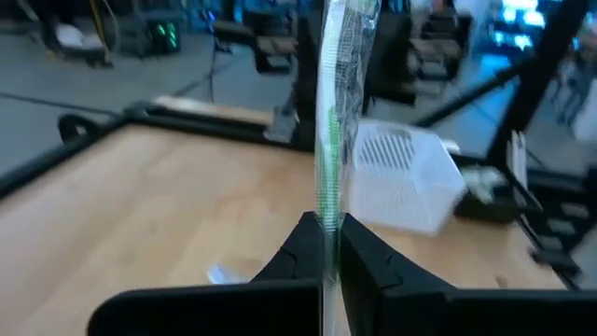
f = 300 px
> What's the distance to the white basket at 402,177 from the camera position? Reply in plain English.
Estimated at 37.4cm.
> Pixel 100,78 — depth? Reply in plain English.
Estimated at 331.2cm.
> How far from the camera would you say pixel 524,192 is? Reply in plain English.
Looks like 45.6cm.
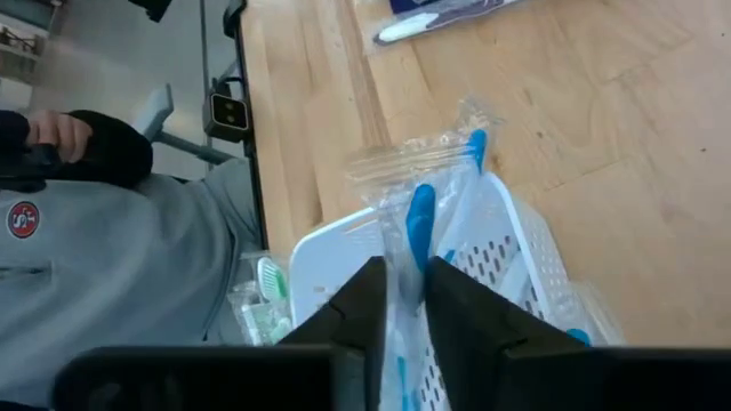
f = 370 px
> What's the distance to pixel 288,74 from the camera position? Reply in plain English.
Estimated at 41.6cm.
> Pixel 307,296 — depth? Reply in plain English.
Estimated at 23.5cm.
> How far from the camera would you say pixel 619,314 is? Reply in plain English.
Looks like 18.7cm.
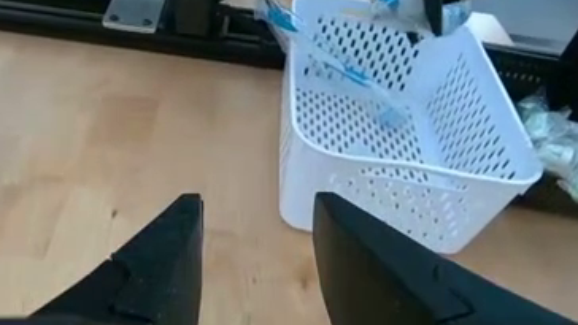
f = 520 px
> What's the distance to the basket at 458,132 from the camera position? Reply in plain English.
Estimated at 41.3cm.
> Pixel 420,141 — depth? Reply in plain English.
Estimated at 44.9cm.
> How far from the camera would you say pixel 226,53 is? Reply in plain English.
Looks like 46.8cm.
